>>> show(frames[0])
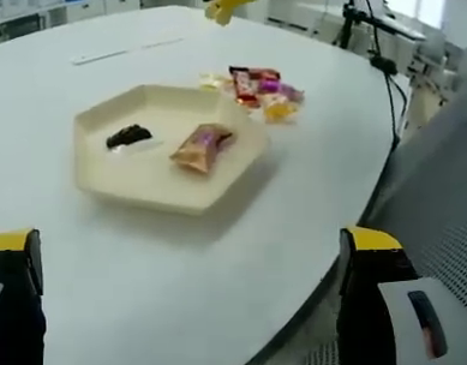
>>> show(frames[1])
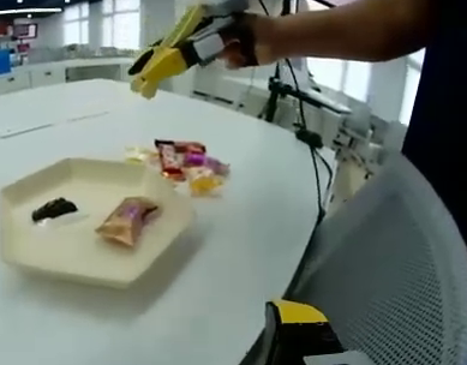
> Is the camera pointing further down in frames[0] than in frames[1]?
Yes.
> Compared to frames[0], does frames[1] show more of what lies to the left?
No.
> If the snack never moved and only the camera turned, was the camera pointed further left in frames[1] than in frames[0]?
No.
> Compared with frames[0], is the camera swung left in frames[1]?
No.
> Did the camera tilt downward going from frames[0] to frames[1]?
No.
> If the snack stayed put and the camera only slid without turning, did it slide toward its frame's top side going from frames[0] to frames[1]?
Yes.
